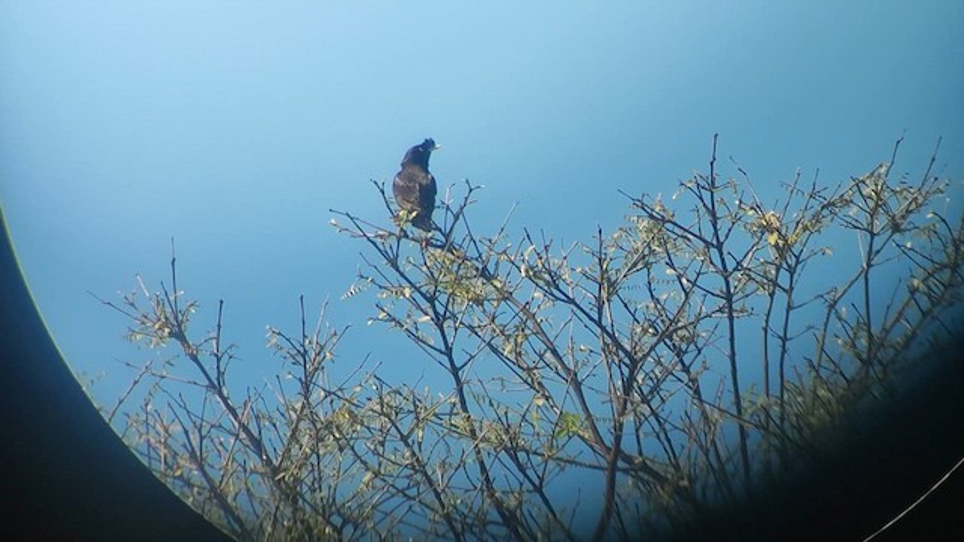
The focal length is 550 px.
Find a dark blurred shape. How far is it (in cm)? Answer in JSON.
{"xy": [416, 185], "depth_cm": 138.3}
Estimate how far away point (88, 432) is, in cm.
99.5
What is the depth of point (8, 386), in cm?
95.0
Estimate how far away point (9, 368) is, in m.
0.959
